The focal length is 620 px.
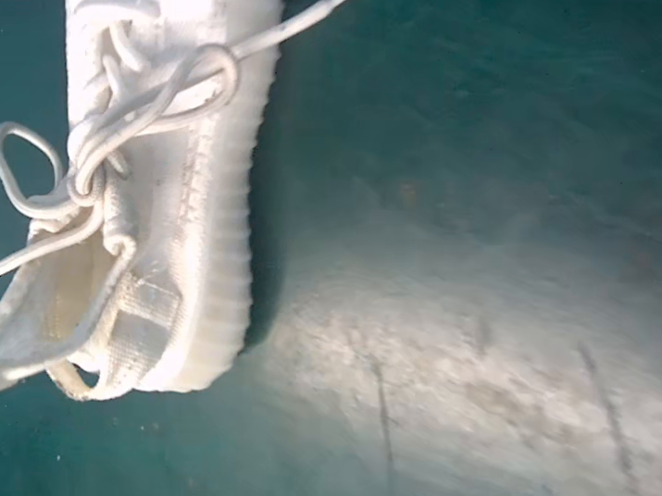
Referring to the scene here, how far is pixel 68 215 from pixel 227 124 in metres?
0.07

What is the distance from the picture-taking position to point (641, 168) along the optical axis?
189mm

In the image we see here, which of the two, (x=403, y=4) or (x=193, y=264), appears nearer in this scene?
(x=403, y=4)

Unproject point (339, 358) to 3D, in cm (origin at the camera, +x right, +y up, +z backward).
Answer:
(0.1, -3.9, -25.4)

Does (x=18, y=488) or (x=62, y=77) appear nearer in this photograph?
(x=62, y=77)

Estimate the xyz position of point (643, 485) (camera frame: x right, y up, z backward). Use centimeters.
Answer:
(8.9, -6.5, -21.4)

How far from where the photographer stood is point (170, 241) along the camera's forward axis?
23.0 centimetres

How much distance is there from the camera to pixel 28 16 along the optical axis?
0.29 metres

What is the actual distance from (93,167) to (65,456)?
24.2 centimetres

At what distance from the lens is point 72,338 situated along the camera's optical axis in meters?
0.21

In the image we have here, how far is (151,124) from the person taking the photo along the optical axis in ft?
0.67

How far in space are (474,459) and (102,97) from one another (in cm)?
17.9

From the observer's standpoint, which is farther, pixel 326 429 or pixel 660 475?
pixel 326 429

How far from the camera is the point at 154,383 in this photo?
0.25 meters

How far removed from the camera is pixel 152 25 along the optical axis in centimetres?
20.8

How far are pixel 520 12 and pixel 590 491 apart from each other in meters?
0.14

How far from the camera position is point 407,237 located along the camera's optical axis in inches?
8.91

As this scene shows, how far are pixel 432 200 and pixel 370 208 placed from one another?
0.02m

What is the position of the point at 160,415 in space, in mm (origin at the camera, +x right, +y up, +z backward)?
(-89, -80, -319)

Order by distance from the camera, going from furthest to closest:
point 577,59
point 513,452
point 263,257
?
point 263,257 → point 513,452 → point 577,59

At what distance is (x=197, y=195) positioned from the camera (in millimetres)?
222

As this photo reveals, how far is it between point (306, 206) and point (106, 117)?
8.2 centimetres

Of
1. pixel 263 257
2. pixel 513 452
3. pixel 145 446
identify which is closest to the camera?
pixel 513 452
